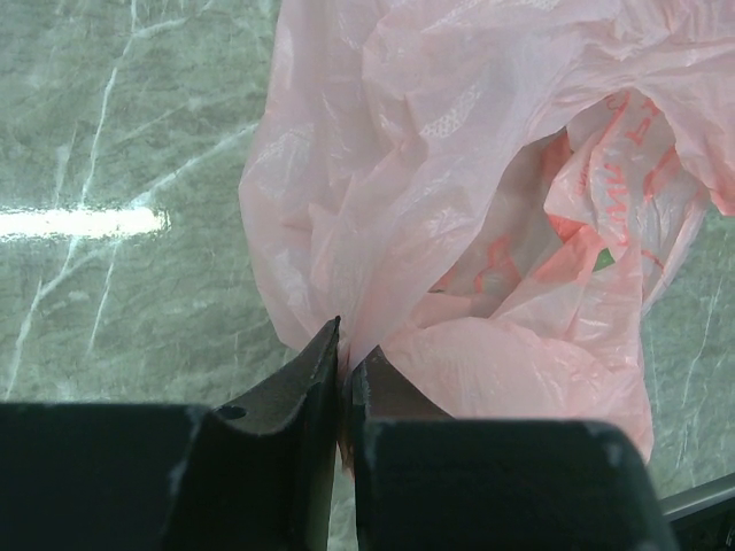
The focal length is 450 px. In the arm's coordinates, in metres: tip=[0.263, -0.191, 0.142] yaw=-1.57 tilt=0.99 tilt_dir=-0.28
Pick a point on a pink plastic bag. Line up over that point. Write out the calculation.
Pink plastic bag: pixel (536, 175)
Where the gripper would land: (269, 317)
Error right in the picture ≈ 0.155 m
Error up in the picture ≈ 0.093 m
Picture right, in the arm's axes = (cos(yaw), sin(yaw)) = (cos(-1.57), sin(-1.57)) = (0.001, -1.000)
Picture up, in the arm's axes = (-sin(yaw), cos(yaw)) = (1.000, 0.001)
Move = error right × picture right + error up × picture up = 0.155 × (0.001, -1.000) + 0.093 × (1.000, 0.001) = (0.093, -0.155) m
Target = tip + move = (0.263, -0.191) + (0.093, -0.155) = (0.356, -0.346) m
Length of the move = √(0.093² + (-0.155)²) = 0.181 m
Lined up to begin with (within 0.02 m)? 0.181 ≥ 0.02, so no
